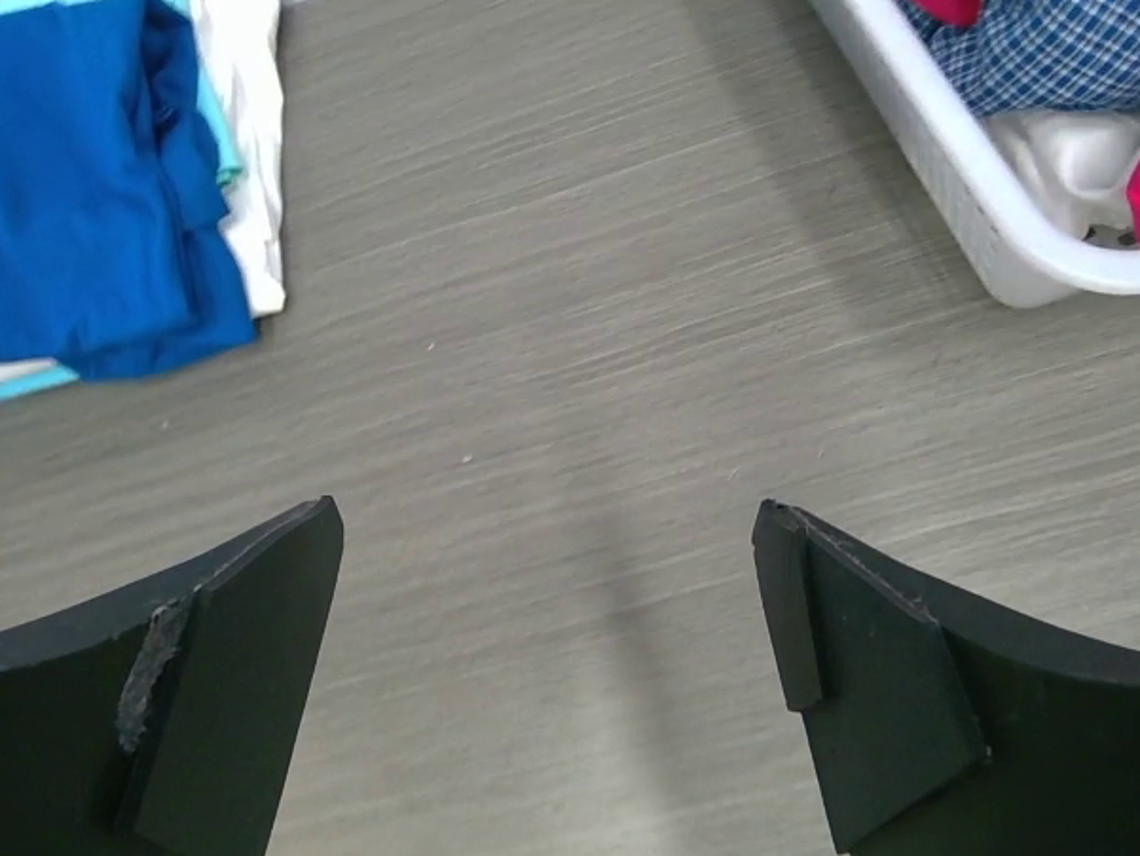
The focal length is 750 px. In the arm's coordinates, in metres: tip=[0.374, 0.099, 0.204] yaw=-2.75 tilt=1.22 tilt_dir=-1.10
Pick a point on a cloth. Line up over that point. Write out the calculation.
Cloth: at (91, 262)
Going straight down, the gripper lands at: (651, 613)
Error right in the image ≈ -0.249 m
Error up in the image ≈ 0.158 m
Image right, in the arm's axes = (cos(yaw), sin(yaw)) = (cos(-2.75), sin(-2.75)) = (-0.924, -0.382)
Image up, in the arm's axes = (-sin(yaw), cos(yaw)) = (0.382, -0.924)
Move = error right × image right + error up × image up = -0.249 × (-0.924, -0.382) + 0.158 × (0.382, -0.924) = (0.290, -0.051) m
Target = tip + move = (0.374, 0.099) + (0.290, -0.051) = (0.664, 0.048) m
Length of the move = √(0.290² + (-0.051)²) = 0.294 m
Lined up before the move (within 0.02 m)? 0.294 ≥ 0.02, so no
